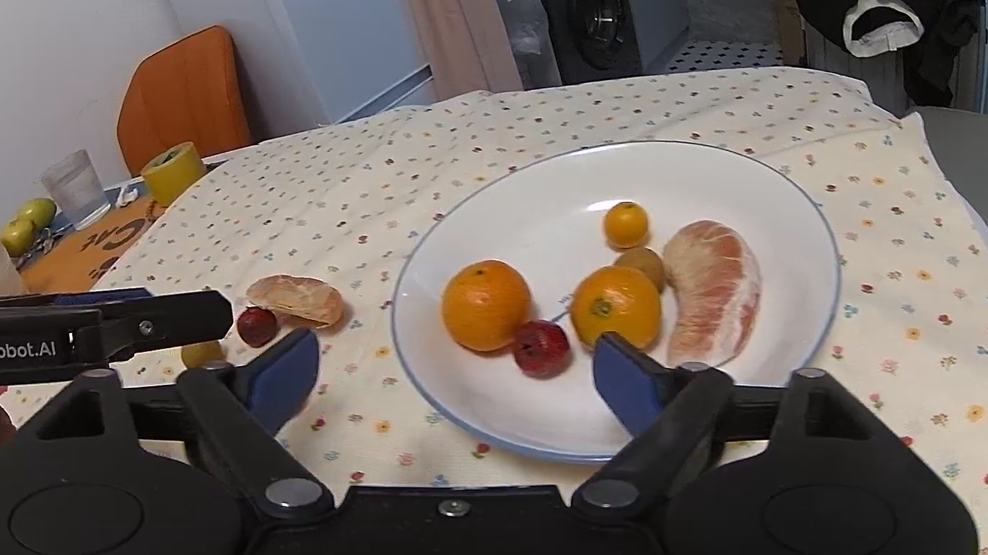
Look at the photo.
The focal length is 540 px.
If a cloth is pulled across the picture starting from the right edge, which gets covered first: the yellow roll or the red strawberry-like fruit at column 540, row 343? the red strawberry-like fruit
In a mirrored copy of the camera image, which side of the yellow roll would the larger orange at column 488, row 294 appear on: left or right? left
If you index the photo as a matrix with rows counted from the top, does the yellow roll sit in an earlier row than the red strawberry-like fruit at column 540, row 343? yes
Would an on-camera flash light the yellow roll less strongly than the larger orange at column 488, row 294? yes
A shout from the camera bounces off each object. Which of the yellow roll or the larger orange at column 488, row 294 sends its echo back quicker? the larger orange
